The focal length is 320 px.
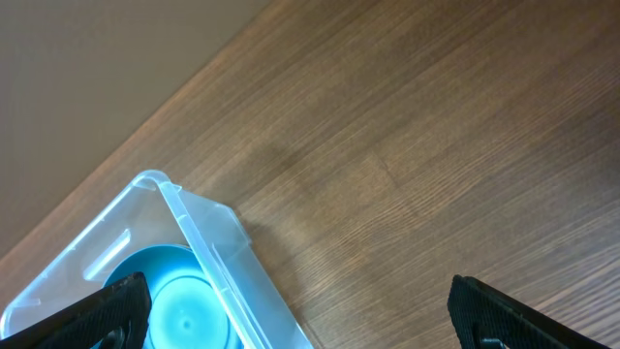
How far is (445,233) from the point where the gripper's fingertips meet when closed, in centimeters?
28.2

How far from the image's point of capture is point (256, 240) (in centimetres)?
41.0

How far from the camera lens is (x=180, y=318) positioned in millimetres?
382

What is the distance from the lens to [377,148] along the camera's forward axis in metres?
0.38

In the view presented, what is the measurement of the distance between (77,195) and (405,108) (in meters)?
0.56

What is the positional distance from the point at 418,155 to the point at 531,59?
0.514ft

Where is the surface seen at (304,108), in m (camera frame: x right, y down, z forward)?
(-0.003, -0.088, 0.424)

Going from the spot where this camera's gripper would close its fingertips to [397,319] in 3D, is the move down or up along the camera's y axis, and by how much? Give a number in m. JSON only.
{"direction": "down", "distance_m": 0.121}

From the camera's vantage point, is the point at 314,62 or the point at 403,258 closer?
the point at 403,258

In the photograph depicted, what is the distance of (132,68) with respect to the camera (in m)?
0.44

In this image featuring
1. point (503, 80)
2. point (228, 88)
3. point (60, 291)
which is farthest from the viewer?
point (228, 88)

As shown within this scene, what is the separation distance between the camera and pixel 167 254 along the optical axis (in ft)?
1.20

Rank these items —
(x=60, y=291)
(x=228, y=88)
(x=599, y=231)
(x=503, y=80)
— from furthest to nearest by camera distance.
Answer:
(x=228, y=88), (x=60, y=291), (x=503, y=80), (x=599, y=231)

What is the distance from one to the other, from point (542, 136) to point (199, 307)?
0.43 metres

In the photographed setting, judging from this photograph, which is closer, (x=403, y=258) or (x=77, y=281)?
(x=403, y=258)

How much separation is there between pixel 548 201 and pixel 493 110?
0.355ft

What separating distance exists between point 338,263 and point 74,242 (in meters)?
0.29

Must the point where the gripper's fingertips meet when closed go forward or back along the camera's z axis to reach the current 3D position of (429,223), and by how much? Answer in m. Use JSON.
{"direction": "forward", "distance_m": 0.246}

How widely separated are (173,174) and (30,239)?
0.34 metres

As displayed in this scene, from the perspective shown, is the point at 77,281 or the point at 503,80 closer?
the point at 503,80

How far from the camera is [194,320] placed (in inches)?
14.88

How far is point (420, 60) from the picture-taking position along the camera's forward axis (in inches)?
15.00

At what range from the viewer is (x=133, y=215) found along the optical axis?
344mm

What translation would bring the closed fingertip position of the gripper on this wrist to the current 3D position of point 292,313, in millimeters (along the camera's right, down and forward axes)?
(-18, 132, 278)

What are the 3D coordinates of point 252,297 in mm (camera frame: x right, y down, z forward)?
(-55, 124, 314)

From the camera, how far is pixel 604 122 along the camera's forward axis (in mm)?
304

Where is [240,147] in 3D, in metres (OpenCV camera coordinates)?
(-0.095, -0.036, 0.448)
